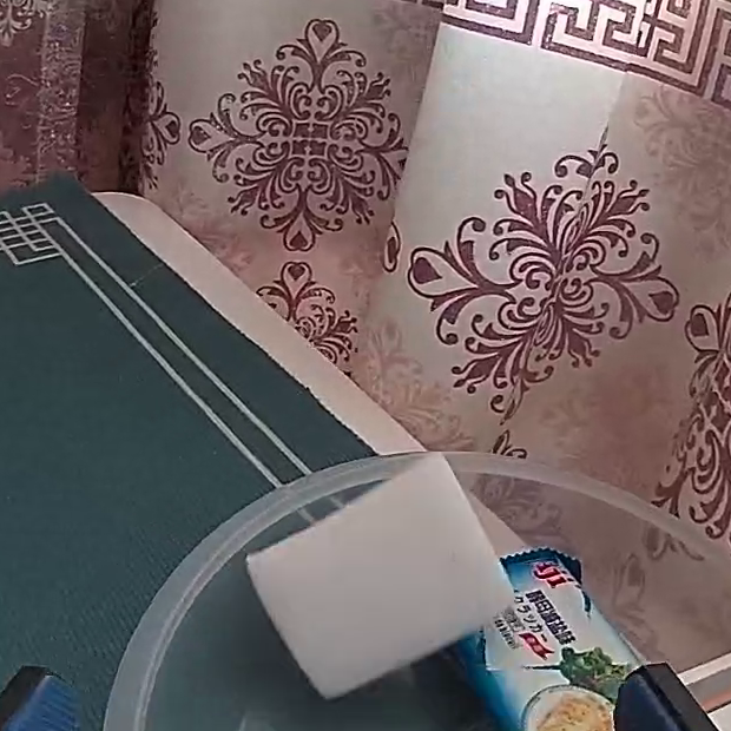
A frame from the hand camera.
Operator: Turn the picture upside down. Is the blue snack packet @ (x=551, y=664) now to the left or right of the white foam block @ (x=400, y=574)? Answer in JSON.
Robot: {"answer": "left"}
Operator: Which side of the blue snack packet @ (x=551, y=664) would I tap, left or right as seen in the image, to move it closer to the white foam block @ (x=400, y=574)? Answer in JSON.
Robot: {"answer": "right"}
